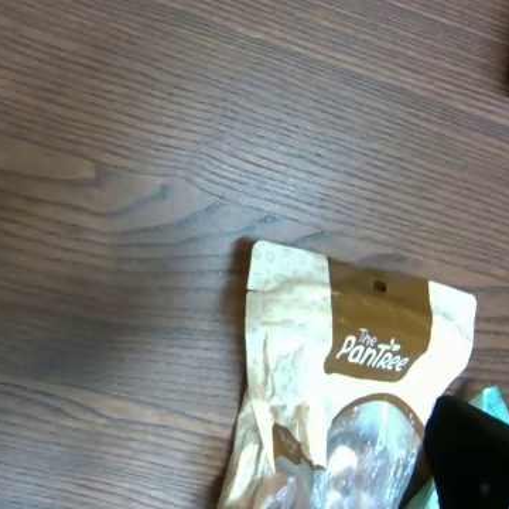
Measured along the approach axis, the fingertips are short of the brown PanTree pouch by 12 cm.
The horizontal offset in the image from the tool tip to the brown PanTree pouch is 8 cm right.
